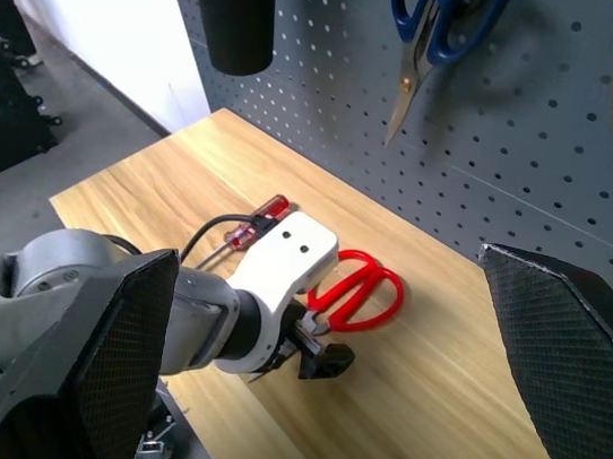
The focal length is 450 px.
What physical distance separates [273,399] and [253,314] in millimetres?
106

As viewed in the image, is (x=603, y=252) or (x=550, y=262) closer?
(x=550, y=262)

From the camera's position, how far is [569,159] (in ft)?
0.980

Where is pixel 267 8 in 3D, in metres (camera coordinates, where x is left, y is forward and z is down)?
(0.032, 0.358, -0.179)

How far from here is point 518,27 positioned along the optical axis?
26.9cm

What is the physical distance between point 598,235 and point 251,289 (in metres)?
0.247

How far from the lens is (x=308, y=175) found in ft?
1.819

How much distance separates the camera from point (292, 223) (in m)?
0.335

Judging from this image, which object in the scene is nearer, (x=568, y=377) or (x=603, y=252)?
(x=568, y=377)

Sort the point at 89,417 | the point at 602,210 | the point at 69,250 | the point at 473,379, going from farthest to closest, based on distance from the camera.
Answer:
1. the point at 473,379
2. the point at 602,210
3. the point at 69,250
4. the point at 89,417

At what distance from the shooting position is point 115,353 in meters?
0.069

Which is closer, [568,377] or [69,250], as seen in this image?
[568,377]

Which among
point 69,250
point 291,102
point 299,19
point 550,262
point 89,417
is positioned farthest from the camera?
point 291,102

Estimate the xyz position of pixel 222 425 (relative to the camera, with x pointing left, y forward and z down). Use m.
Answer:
(0.069, 0.360, 0.160)

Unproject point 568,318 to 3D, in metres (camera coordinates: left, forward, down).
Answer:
(-0.043, 0.074, 0.015)

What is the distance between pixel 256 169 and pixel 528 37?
1.227ft

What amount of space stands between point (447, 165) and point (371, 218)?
0.364 feet

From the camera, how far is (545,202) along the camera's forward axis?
1.098 feet

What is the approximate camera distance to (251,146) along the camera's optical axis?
622mm

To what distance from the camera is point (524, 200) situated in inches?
13.83

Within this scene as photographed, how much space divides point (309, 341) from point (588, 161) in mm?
228

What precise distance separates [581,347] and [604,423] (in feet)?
0.036

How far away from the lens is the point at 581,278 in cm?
7.7
